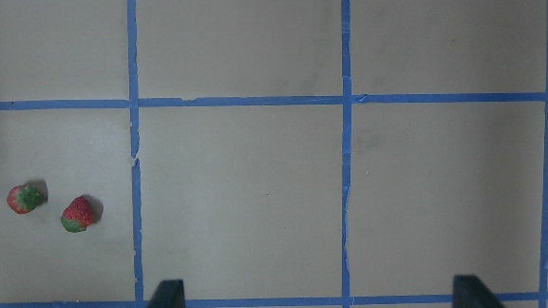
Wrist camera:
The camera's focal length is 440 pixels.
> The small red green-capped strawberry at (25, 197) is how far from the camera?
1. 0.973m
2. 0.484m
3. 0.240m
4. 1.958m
2. 0.484m
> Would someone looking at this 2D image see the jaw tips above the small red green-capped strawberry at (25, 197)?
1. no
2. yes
1. no
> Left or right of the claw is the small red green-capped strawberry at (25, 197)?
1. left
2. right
1. left
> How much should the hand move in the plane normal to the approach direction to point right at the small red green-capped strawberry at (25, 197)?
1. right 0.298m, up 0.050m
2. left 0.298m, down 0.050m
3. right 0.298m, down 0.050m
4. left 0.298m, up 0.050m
2. left 0.298m, down 0.050m
